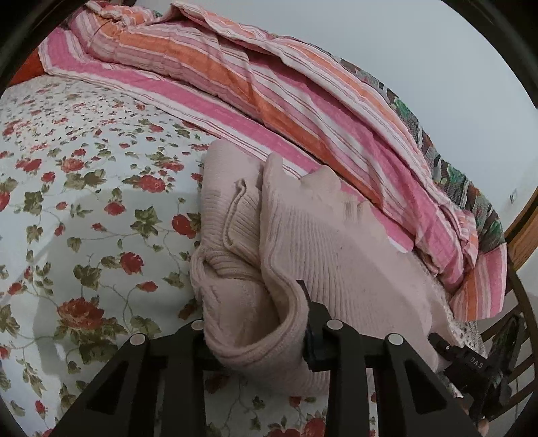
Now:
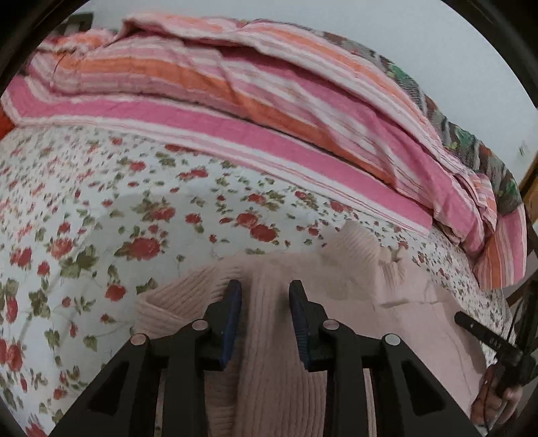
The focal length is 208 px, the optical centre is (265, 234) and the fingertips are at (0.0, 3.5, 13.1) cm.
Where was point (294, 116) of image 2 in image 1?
[300, 124]
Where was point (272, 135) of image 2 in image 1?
[277, 138]
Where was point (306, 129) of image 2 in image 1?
[308, 138]
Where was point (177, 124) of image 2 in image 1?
[195, 107]
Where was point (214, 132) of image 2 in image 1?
[227, 122]
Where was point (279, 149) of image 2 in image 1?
[281, 150]
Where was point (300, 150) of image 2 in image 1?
[300, 155]
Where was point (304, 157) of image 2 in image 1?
[302, 161]
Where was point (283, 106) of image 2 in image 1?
[292, 113]
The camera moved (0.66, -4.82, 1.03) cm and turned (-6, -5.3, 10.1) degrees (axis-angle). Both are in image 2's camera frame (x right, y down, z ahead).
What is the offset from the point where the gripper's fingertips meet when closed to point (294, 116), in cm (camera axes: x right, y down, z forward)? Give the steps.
In image 1: (300, 124)
Lens distortion: noticeable, but triangulation still works here
Corrected for the turn = (300, 124) rotated by (6, 5.3, -10.1) degrees = (299, 86)
Disparity in y = 86 - 116 = -30 px
Pixels from centre = 86 - 234 = -148 px
Depth = (focal length * move down - pixels from centre * move ahead) / disparity = (208 * (-4.82) - (-148) * 1.03) / (-30) = (-1002.56 - (-152.44)) / (-30) = -850.12 / (-30) = 28.3 cm
Right of the camera: about 4.5 cm
Down from the camera: about -18.3 cm
Offset = (right, down, depth) - fingertips = (4.5, -18.3, 28.3) - (0.0, 3.5, 13.1) = (4.5, -21.8, 15.2) cm
Between the fingers? no
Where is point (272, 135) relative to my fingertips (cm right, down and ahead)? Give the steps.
In image 1: (277, 138)
Lens distortion: small
Corrected for the turn = (277, 138) rotated by (6, 5.3, -10.1) degrees = (277, 107)
Disparity in y = 107 - 135 = -28 px
Pixels from centre = 107 - 234 = -127 px
Depth = (focal length * move down - pixels from centre * move ahead) / disparity = (208 * (-4.82) - (-127) * 1.03) / (-28) = (-1002.56 - (-130.81)) / (-28) = -871.75 / (-28) = 31.1 cm
Right of the camera: about 1.1 cm
Down from the camera: about -16.0 cm
Offset = (right, down, depth) - fingertips = (1.1, -16.0, 31.1) - (0.0, 3.5, 13.1) = (1.1, -19.5, 18.0) cm
Between the fingers? no
